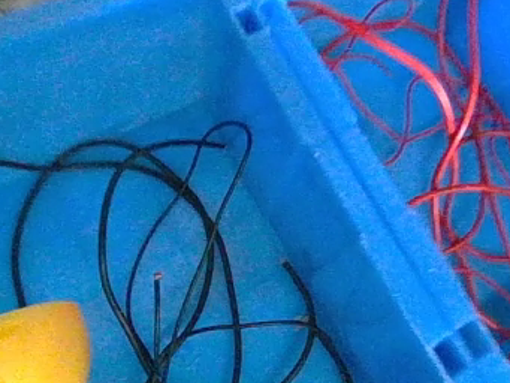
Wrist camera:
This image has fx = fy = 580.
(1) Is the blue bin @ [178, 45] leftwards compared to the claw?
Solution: yep
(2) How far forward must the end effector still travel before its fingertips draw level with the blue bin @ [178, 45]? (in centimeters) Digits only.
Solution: 16.9
